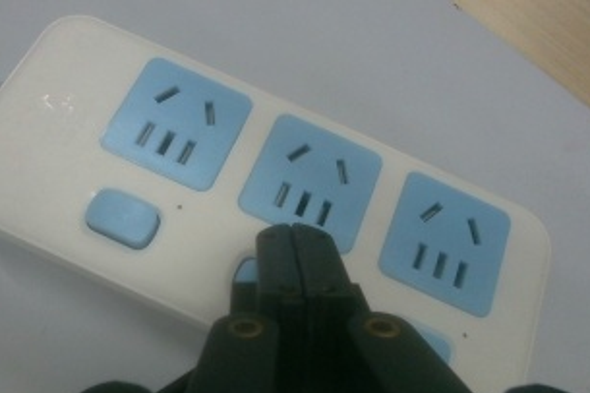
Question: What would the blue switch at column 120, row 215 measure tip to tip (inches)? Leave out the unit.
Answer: 0.7

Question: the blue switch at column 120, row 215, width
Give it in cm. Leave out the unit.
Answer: 1.3

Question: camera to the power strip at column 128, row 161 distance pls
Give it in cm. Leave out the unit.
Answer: 11.6

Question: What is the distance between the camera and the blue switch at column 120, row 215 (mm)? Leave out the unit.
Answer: 110

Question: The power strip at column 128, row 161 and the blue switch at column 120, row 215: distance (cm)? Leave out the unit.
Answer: 1.6

